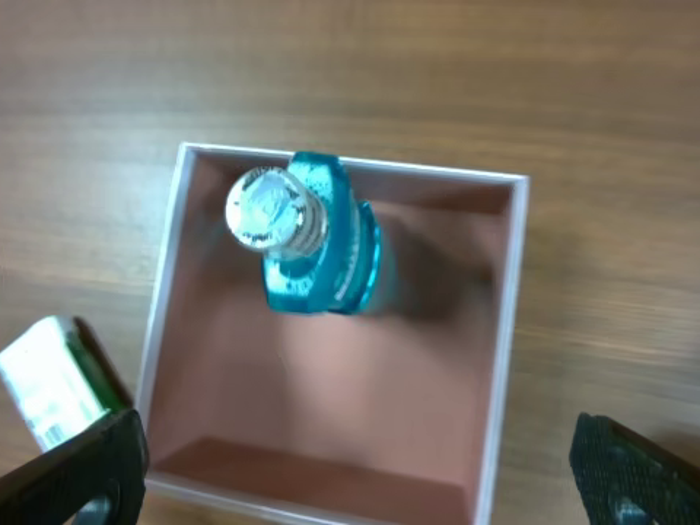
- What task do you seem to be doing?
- Moving items into or out of a box
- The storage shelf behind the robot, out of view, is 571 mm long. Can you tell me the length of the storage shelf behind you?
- The storage shelf is 571 mm long.
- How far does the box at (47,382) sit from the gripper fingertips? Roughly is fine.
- 34 cm
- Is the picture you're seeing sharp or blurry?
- The picture is somewhat blurry, with soft edges throughout.
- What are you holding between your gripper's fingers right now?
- Nothing, the gripper is open
